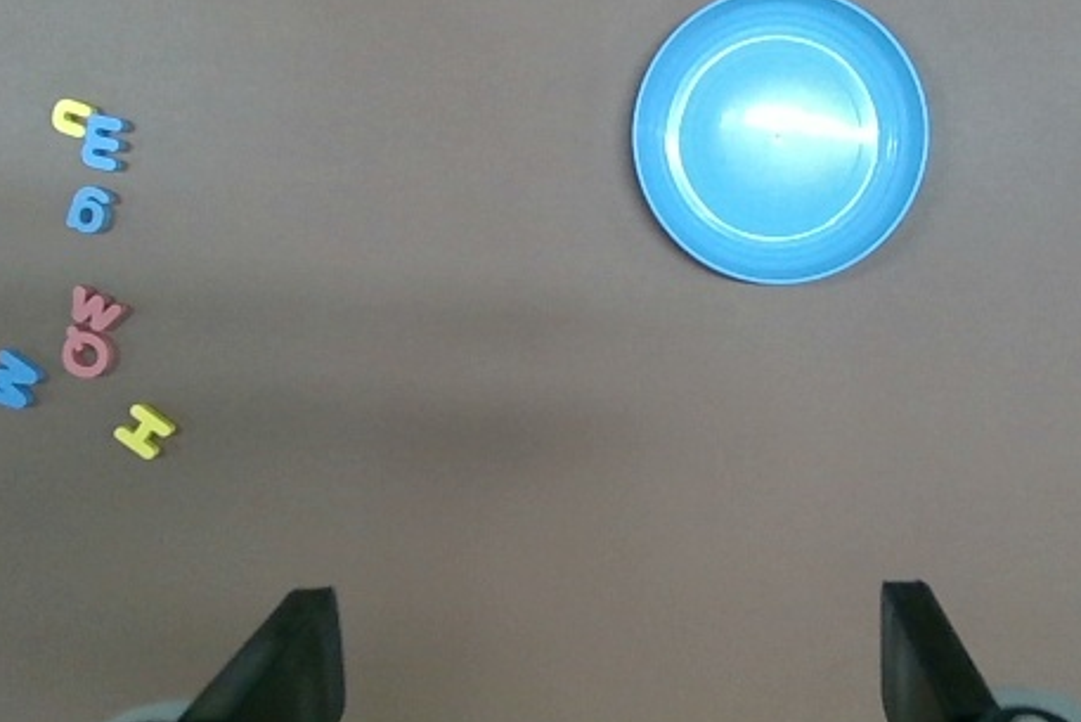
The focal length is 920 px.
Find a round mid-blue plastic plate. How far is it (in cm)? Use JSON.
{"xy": [781, 105], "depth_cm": 62.6}
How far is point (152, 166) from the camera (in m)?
0.635
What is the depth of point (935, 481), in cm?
65.5
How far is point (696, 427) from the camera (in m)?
0.651
